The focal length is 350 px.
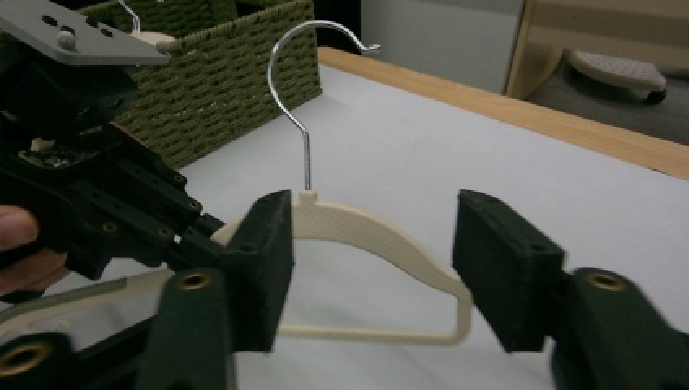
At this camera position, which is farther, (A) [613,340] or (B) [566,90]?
(B) [566,90]

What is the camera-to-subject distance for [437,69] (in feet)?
4.994

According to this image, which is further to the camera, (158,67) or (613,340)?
(158,67)

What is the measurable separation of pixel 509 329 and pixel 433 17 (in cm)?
155.1

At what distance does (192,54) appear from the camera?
0.335 metres

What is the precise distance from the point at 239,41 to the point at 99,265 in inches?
11.19

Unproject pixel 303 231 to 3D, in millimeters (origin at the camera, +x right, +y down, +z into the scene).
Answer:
(-19, 18, 169)

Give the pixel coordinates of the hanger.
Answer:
(366, 226)

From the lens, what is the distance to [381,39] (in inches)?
62.78

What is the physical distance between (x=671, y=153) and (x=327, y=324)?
390 millimetres

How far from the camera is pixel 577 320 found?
2.44 inches

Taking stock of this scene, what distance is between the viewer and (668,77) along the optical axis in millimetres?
1596

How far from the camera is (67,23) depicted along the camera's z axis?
0.149 metres

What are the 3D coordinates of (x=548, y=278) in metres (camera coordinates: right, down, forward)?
(0.042, 0.017, 0.072)

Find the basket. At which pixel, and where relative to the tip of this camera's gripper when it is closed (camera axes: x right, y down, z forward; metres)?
[226,56], offset (-0.128, -0.148, 0.247)

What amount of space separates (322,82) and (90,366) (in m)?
0.483

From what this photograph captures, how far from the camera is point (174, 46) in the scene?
320 millimetres

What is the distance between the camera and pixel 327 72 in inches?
20.84

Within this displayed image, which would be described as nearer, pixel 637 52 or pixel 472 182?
pixel 472 182
